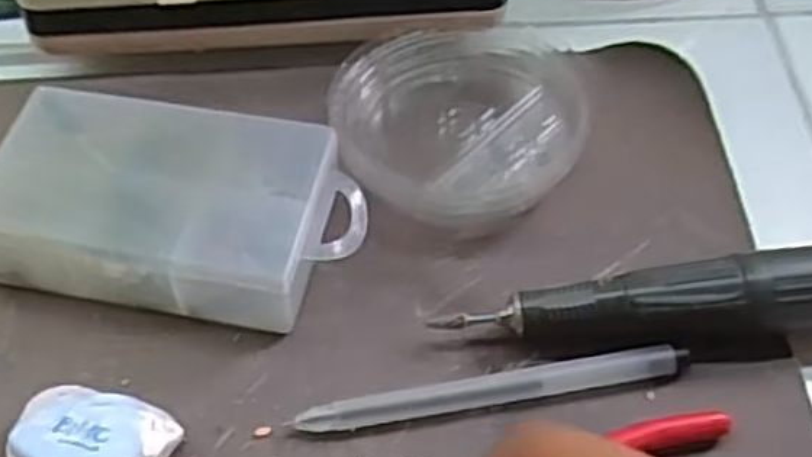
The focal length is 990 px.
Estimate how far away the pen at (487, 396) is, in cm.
31.6
